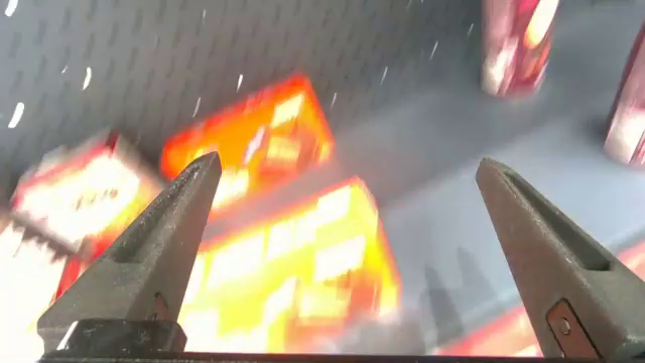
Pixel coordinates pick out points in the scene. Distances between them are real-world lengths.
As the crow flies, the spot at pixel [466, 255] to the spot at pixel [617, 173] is 6 inches.
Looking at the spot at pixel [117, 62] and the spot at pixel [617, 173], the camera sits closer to the spot at pixel [617, 173].
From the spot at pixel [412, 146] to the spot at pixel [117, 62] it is 13 inches.
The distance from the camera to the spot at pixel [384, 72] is 16 inches.
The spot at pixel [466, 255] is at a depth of 11 inches.
